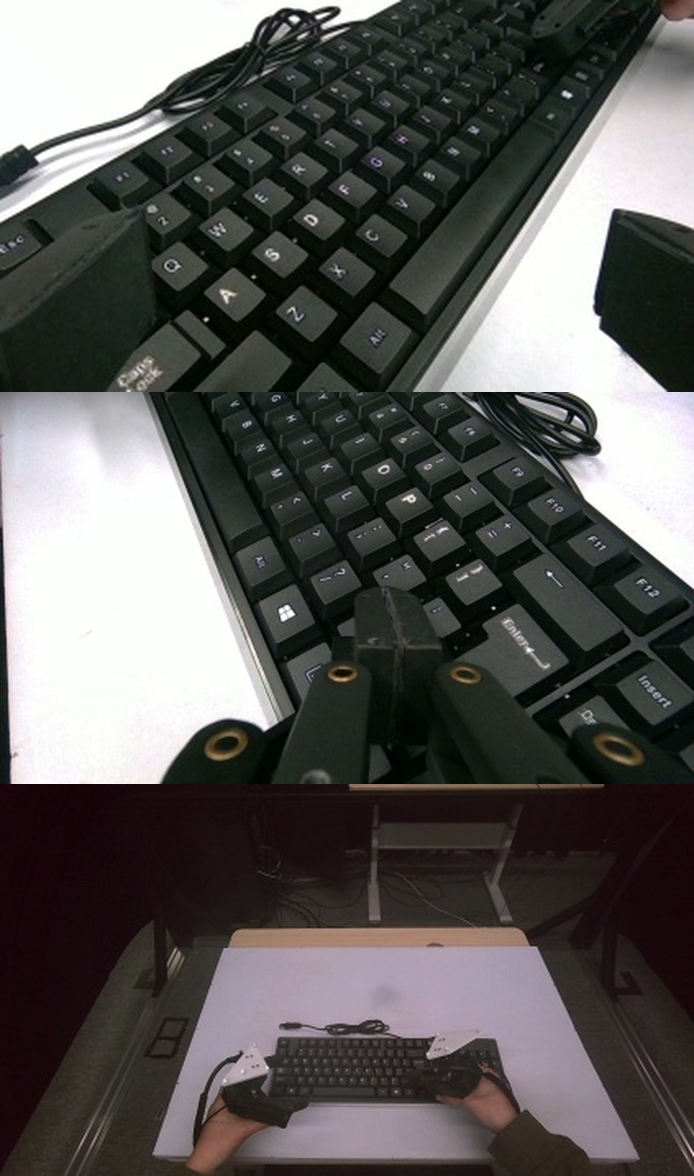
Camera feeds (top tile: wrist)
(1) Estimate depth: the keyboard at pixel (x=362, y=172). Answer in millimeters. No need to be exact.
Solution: 176 millimetres
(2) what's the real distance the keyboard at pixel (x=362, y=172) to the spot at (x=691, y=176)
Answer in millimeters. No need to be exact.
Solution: 169 millimetres
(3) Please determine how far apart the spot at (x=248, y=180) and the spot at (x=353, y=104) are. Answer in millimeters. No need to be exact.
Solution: 63 millimetres
